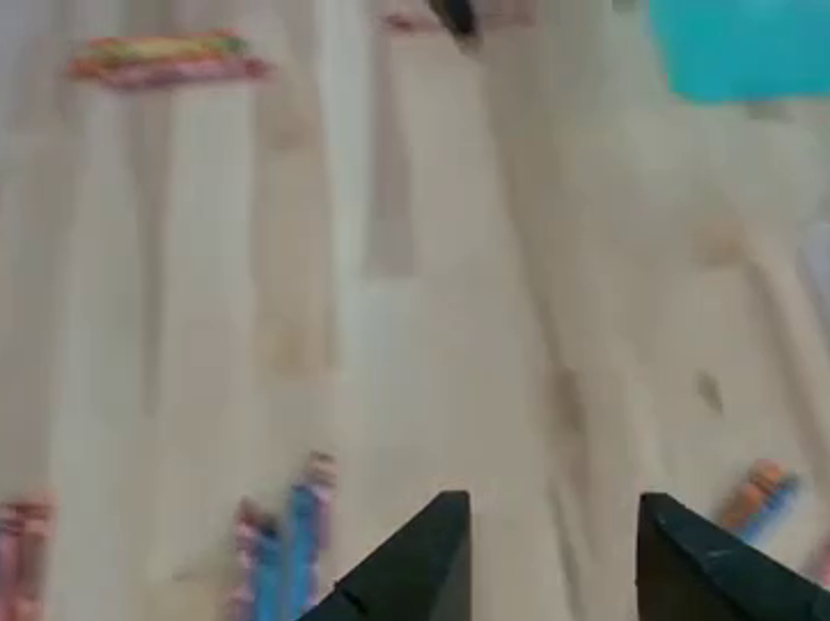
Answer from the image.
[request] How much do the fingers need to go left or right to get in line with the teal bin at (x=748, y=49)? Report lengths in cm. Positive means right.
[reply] 12.7
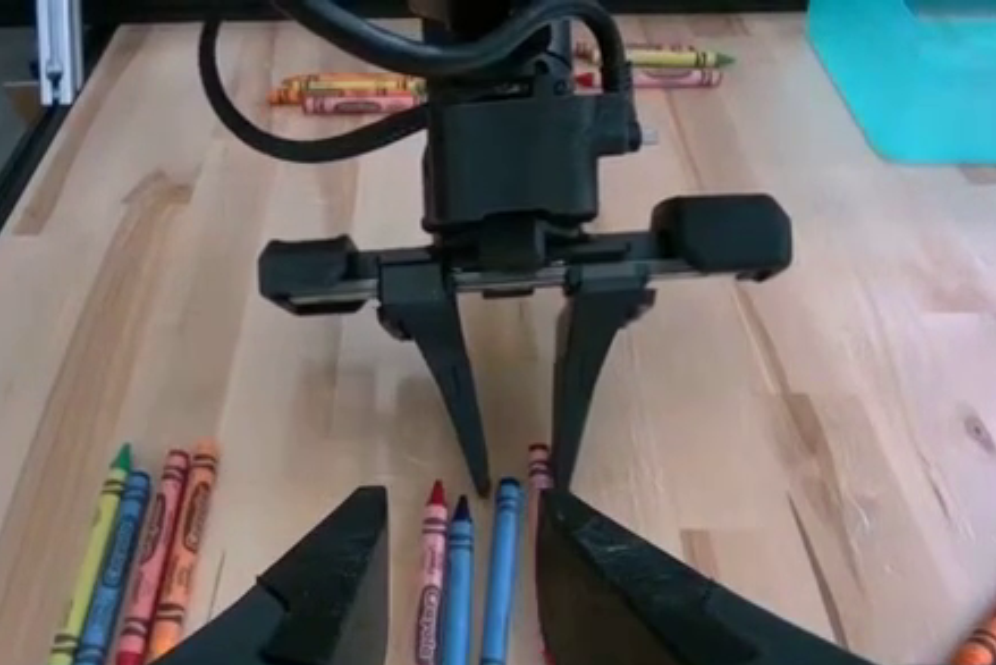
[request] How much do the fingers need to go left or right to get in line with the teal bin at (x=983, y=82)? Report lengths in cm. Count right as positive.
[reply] 27.7
